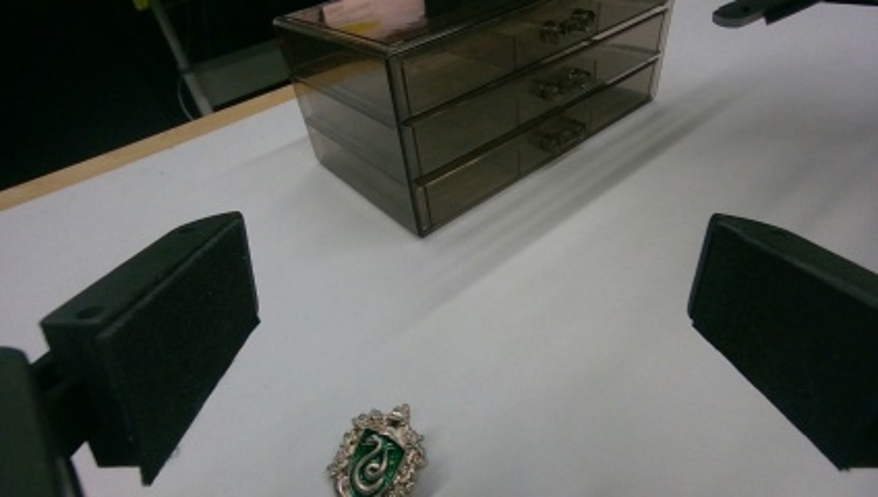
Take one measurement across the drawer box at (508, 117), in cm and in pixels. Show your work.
Physical size ≈ 22.8 cm
Edges: (305, 117), (620, 117)
Size in the image = 620 − 305 = 315 px
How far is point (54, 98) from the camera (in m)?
1.339
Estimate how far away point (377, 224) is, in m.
0.282
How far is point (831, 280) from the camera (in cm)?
6.3
